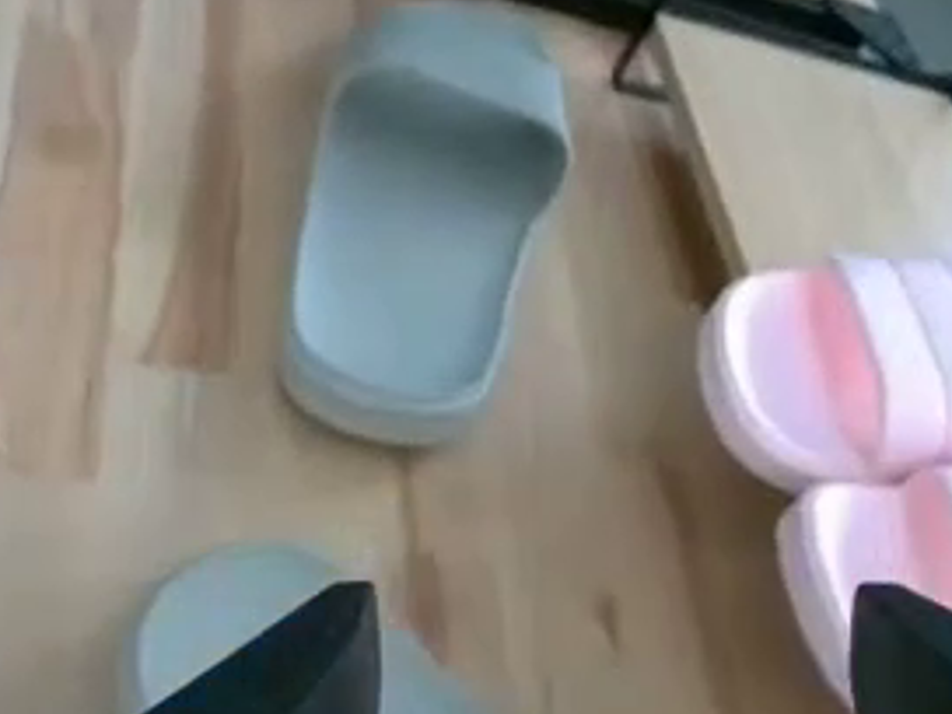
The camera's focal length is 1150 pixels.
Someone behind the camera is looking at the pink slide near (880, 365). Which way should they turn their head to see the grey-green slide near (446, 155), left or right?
left
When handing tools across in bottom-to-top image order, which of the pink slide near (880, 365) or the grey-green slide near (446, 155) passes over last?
the grey-green slide
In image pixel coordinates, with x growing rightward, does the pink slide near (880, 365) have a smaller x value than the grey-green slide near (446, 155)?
no
